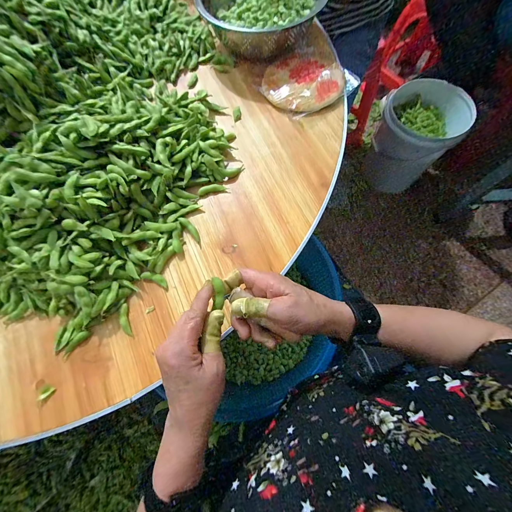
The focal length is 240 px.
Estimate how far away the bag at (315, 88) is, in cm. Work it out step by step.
Edges: (266, 69), (353, 90)
Actual size ≈ 16.5 cm
Size in the image = √((353 − 266)² + (90 − 69)²) = 89 px
Distance from the camera = focal length × actual size / size in the image = 240 × 16.5 / 89 = 44.5 cm
